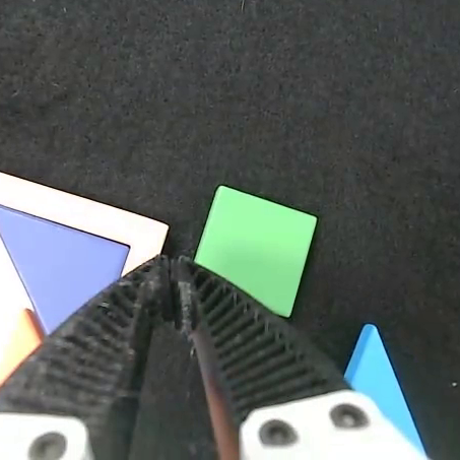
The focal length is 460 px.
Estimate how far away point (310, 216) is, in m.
0.16
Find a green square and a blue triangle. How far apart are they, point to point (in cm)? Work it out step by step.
Green square: at (256, 241), depth ≈ 15.4 cm
Blue triangle: at (64, 264), depth ≈ 14.9 cm
Offset in the image plane ≈ 6.3 cm
Depth offset = 15.4 − 14.9 = 0.5 cm
Total distance = √(offset in the image plane² + depth offset²) = √(6.3² + 0.5²) = 6.3 cm
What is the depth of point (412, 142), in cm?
17.4
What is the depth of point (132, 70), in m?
0.17
